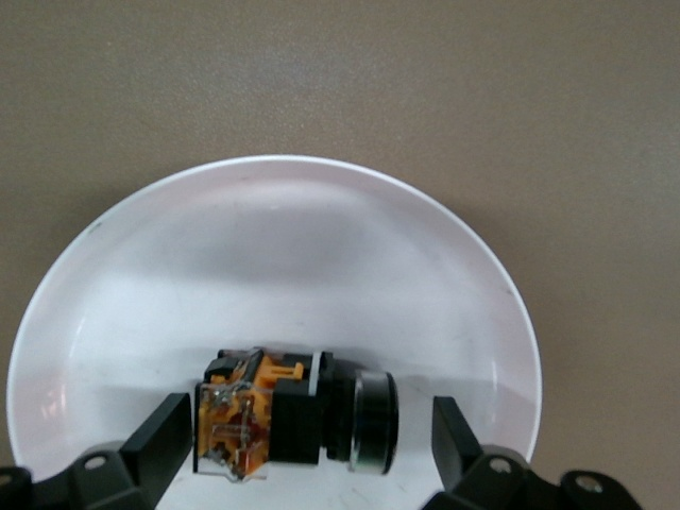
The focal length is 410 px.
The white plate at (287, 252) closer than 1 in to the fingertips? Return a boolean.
false

